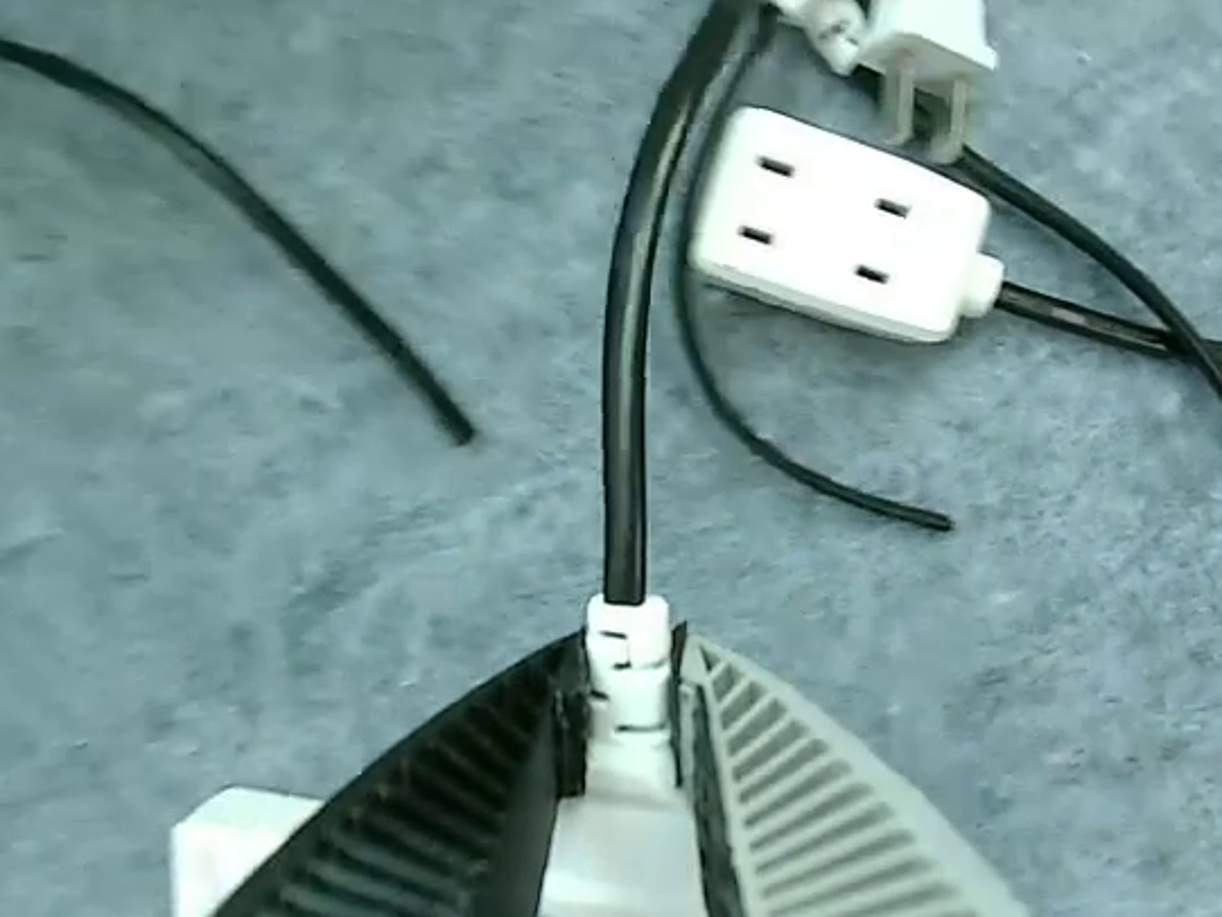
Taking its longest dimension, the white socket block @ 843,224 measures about 58 mm.
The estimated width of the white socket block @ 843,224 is 31 mm.
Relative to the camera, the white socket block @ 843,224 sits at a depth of 182 mm.
